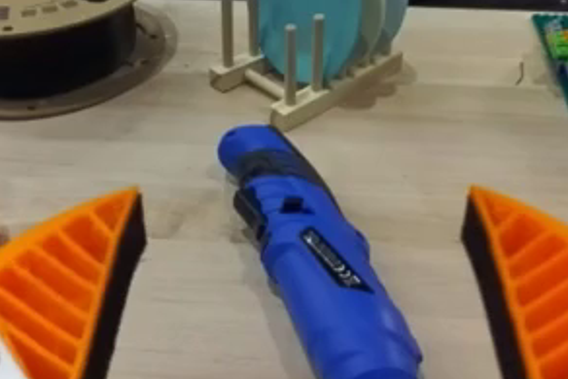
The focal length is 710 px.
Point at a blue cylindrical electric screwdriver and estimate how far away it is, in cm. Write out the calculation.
Position in the image: (360, 346)
Endpoints: (289, 312), (372, 272)
Span in the image = sqrt((372 - 289)^2 + (312 - 272)^2) = 92 px
Actual span ≈ 4.2 cm
Distance from the camera = focal length * actual span / span in the image = 710 * 4.2 / 92 = 32.4 cm
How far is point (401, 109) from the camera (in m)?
0.515
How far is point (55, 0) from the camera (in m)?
0.497
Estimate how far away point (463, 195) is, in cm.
44.0
